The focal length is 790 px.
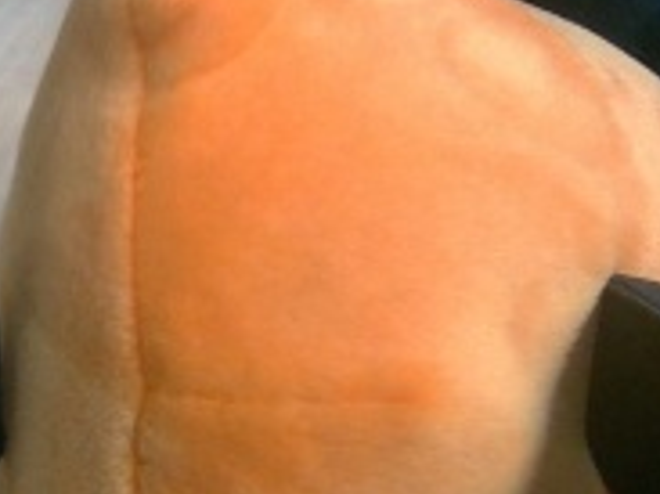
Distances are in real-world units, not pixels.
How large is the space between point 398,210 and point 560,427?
0.031 meters

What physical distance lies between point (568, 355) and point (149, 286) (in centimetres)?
5.0

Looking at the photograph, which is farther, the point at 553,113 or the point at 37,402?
the point at 553,113

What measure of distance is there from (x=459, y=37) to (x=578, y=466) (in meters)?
0.055

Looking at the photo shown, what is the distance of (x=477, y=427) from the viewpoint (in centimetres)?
8.7

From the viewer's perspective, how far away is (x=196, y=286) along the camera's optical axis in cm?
8.4

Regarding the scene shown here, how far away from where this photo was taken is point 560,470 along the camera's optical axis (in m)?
0.092

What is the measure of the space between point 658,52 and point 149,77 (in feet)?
0.885

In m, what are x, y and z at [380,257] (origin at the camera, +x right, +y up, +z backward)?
(0.005, -0.001, -0.090)

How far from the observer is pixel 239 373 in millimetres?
82

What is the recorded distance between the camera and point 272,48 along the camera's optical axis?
3.70 inches

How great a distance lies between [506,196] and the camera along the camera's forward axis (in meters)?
0.099

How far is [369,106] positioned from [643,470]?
0.167 feet

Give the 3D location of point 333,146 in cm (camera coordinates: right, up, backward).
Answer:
(0.0, 1.2, -9.3)

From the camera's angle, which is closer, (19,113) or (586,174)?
(586,174)

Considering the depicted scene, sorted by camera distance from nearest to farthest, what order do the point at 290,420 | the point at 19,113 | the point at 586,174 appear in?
the point at 290,420 → the point at 586,174 → the point at 19,113

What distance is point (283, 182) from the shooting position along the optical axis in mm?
89

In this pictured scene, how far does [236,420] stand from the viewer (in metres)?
0.081

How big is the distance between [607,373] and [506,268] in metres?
0.017

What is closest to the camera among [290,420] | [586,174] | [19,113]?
[290,420]

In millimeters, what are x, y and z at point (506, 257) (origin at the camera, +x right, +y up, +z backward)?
(20, -1, -96)

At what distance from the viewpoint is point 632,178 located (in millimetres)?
109

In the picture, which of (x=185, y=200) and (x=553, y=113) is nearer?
(x=185, y=200)
